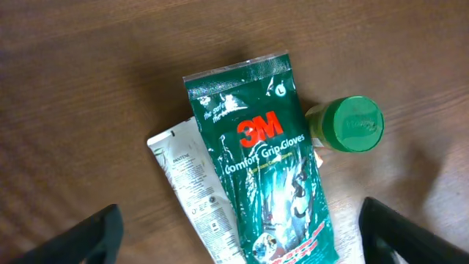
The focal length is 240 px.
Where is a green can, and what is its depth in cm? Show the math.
Pixel: (346, 121)
Edges: (340, 98), (353, 152)
Size in the image = √((353 - 340)² + (152 - 98)²) = 56 px
Physical size ≈ 6.3 cm
Distance = focal length × physical size / size in the image = 240 × 6.3 / 56 = 27.0 cm
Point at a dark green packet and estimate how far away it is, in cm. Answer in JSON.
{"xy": [251, 122], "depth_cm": 27.4}
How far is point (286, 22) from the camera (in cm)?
35.2
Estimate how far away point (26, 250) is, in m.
0.28
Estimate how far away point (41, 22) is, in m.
0.30
